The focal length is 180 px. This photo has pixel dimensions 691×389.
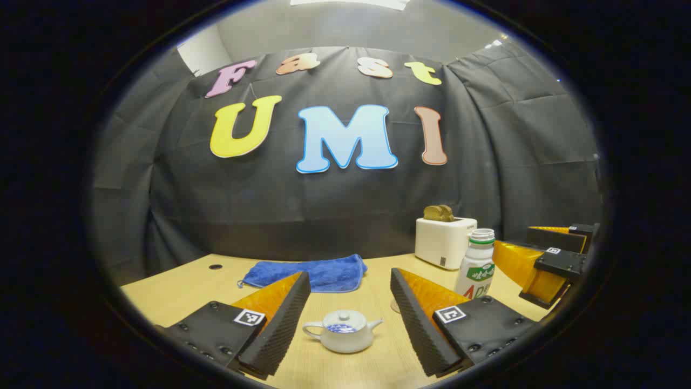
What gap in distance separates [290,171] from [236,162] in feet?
0.876

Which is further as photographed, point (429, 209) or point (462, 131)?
point (462, 131)

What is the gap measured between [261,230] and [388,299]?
1.853ft

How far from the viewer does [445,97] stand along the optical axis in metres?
0.788

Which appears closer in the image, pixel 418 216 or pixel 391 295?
pixel 391 295

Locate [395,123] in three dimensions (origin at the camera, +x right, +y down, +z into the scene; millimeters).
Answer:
(220, -404, 741)

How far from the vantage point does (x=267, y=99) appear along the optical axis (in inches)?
25.61

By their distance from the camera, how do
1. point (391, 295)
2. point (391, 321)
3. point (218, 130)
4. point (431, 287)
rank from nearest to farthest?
point (431, 287) → point (391, 321) → point (391, 295) → point (218, 130)

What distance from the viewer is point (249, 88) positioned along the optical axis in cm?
65.4

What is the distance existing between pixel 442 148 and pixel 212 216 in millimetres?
1181

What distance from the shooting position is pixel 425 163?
742 mm

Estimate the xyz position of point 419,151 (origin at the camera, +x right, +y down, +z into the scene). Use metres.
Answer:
(0.325, -0.254, 0.745)

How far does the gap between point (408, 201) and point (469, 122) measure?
0.692m

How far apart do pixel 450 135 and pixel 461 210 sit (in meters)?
0.467

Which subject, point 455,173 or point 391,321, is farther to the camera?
point 455,173

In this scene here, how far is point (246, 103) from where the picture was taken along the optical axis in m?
0.647

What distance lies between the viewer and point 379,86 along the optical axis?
74.3 cm

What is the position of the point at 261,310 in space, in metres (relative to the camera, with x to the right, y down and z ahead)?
(-0.050, 0.072, 0.069)

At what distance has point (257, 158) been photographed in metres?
0.647

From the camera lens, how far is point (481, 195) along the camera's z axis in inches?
29.54

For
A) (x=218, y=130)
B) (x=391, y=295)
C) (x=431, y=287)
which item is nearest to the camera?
(x=431, y=287)

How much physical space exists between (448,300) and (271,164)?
732mm

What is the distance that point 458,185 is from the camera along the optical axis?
769 mm
